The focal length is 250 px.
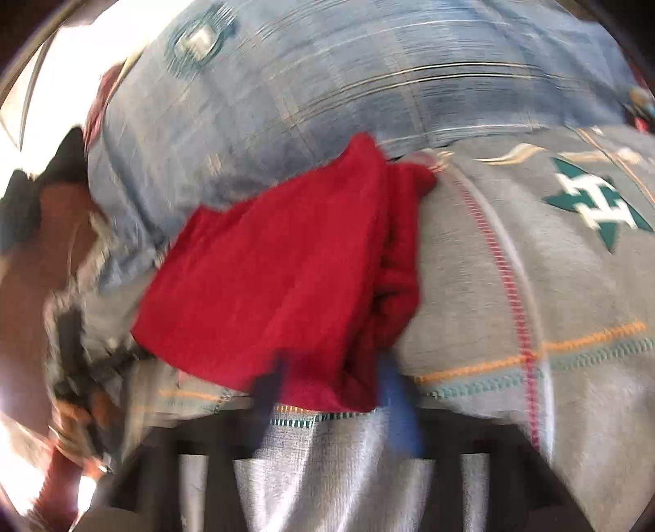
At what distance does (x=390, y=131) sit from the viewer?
0.280 metres

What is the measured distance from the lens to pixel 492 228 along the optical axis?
0.516ft

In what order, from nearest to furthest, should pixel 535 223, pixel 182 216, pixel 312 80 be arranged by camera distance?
pixel 535 223 → pixel 312 80 → pixel 182 216

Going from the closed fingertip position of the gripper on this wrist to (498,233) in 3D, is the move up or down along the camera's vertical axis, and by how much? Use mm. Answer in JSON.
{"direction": "up", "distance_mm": 72}

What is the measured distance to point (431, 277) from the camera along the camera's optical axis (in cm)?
16.6

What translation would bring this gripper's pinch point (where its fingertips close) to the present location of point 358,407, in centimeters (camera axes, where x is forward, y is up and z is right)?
(-1.1, -2.8, 1.5)

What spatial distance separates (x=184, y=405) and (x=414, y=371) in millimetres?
238

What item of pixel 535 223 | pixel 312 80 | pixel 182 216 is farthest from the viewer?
pixel 182 216

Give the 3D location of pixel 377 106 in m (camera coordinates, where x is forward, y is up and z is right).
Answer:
(0.261, 0.225, 0.063)

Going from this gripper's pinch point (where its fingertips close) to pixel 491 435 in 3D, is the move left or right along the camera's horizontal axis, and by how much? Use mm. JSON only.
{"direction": "right", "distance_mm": 50}

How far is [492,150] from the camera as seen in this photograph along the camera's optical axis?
0.665ft

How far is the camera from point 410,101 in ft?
0.802

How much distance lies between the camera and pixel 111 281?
423mm

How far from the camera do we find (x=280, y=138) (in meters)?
0.321

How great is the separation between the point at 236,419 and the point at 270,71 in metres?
0.387

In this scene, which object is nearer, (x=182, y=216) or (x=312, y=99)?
(x=312, y=99)

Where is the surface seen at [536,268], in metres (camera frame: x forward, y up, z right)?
(0.125, 0.010, 0.137)

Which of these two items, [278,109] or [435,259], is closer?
[435,259]

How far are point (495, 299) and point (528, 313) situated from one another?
0.025 meters

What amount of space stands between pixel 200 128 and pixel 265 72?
0.149 meters

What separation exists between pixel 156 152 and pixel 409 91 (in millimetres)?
459

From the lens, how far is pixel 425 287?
0.164m

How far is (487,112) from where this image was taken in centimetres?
22.0

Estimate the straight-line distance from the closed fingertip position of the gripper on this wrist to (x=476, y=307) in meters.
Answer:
0.095

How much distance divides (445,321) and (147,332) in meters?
0.316

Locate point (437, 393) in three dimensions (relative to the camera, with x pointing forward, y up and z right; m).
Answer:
(0.127, -0.064, 0.063)
